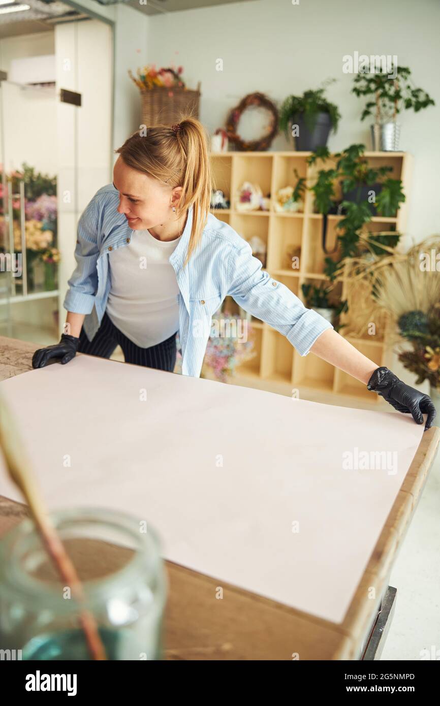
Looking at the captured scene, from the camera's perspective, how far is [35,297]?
13.3 ft

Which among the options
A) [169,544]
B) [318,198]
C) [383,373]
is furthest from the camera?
[318,198]

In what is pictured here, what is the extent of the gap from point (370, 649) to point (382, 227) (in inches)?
121

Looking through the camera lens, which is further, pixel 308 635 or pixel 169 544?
pixel 169 544

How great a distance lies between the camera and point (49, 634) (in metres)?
0.38

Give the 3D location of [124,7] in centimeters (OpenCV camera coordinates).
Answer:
(-71, -257, 412)

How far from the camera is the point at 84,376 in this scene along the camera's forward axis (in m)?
1.26

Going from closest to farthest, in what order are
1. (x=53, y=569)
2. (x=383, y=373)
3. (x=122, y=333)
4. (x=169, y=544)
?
(x=53, y=569), (x=169, y=544), (x=383, y=373), (x=122, y=333)

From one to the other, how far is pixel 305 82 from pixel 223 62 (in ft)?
2.23

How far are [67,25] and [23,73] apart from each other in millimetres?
540

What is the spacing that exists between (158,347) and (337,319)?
2.08 m

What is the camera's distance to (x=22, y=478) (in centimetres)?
33

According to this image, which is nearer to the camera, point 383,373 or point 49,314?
point 383,373

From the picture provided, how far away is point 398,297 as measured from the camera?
124 inches

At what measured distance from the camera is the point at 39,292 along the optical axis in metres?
4.06

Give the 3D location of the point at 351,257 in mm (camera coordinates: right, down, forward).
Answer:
(866, -626, 3639)

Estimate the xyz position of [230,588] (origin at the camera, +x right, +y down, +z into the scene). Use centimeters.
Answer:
(1, 25, 59)

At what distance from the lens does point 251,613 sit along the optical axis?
1.83 ft

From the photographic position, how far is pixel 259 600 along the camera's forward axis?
579 mm

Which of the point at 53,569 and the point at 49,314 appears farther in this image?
the point at 49,314

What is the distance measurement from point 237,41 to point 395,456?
4012mm

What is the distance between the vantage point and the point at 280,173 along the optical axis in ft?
13.1

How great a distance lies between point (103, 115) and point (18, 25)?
2.70 ft
